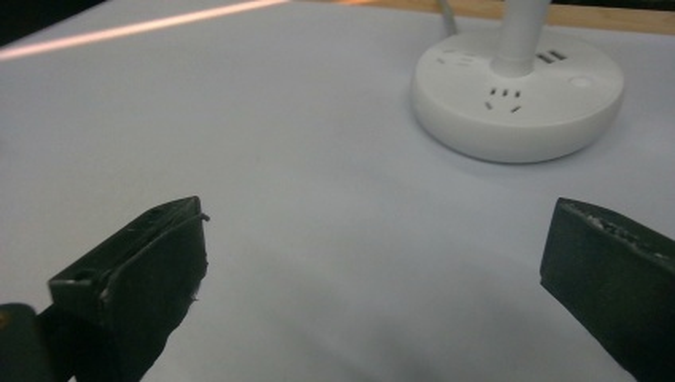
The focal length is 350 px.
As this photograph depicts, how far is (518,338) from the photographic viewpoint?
13.8 cm

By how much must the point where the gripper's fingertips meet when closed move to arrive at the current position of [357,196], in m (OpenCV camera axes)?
(0.003, -0.006, 0.086)

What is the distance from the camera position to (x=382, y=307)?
0.505 feet

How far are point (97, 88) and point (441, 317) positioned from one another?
366 millimetres

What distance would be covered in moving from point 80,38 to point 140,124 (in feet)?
0.833

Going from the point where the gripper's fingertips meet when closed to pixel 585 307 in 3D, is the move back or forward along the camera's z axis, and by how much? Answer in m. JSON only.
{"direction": "back", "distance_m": 0.037}

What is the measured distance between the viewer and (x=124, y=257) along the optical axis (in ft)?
0.201

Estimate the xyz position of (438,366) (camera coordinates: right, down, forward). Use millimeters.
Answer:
(40, 69, 136)

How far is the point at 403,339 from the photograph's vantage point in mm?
144

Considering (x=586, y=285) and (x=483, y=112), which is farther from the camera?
(x=483, y=112)

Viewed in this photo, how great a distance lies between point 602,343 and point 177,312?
9.1cm

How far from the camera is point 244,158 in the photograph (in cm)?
23.4

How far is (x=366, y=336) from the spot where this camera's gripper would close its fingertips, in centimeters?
6.4

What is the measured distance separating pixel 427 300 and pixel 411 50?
8.97 inches

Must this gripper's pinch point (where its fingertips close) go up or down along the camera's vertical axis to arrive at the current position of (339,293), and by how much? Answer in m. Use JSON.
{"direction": "down", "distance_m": 0.039}

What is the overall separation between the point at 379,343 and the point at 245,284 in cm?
7.0

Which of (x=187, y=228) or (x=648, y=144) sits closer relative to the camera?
(x=187, y=228)

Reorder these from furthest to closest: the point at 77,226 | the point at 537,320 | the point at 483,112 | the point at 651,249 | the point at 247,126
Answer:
the point at 247,126, the point at 77,226, the point at 483,112, the point at 537,320, the point at 651,249

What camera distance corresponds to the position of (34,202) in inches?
9.14

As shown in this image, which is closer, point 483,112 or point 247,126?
point 483,112

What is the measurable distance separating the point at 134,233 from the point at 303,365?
3.97 inches

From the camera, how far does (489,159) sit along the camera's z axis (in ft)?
0.639

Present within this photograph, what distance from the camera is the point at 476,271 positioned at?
0.523ft

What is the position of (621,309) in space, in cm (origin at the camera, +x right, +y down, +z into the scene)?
(5.6, 2.3, 6.7)

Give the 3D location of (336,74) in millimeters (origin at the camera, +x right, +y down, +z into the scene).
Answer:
(1, -99, 291)

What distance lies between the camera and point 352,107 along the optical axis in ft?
0.839

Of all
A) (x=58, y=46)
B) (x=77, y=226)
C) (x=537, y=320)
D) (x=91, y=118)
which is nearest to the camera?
(x=537, y=320)
